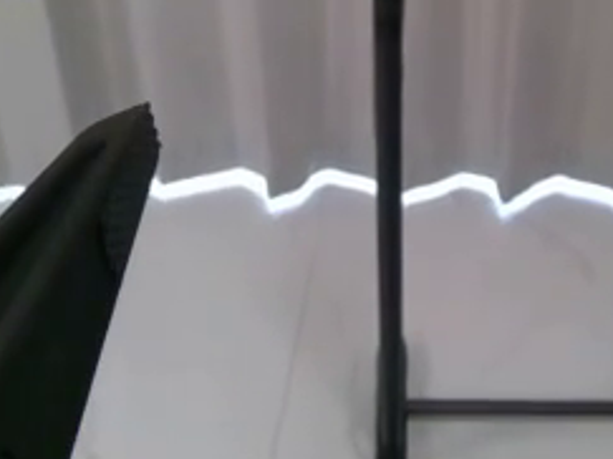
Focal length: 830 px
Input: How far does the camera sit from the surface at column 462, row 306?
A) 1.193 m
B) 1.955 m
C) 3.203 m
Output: A
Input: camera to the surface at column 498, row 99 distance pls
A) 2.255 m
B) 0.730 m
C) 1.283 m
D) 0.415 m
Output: C
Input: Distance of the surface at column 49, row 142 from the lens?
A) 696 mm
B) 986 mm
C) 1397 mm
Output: C
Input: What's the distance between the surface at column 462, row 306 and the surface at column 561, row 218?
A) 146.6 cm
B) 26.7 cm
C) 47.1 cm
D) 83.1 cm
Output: B
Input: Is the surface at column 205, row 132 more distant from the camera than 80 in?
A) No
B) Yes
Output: A
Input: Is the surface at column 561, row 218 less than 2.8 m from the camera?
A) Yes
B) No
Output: A
